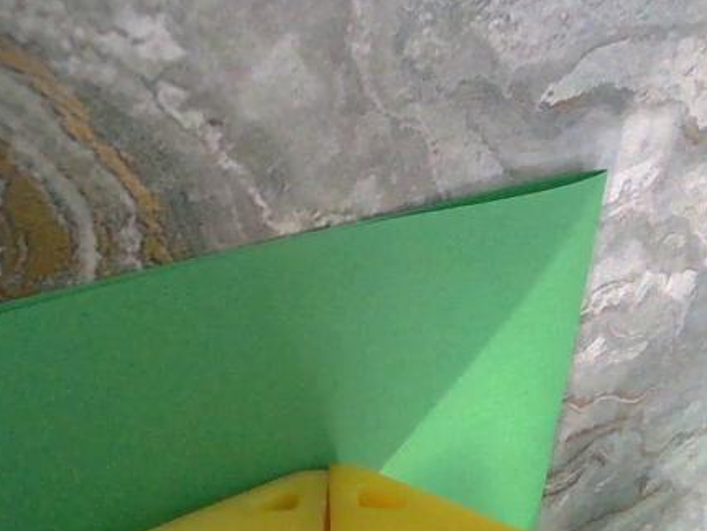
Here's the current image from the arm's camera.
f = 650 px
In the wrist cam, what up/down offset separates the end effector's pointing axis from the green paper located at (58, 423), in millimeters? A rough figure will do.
29 mm up
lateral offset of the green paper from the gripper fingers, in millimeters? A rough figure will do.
27 mm to the left
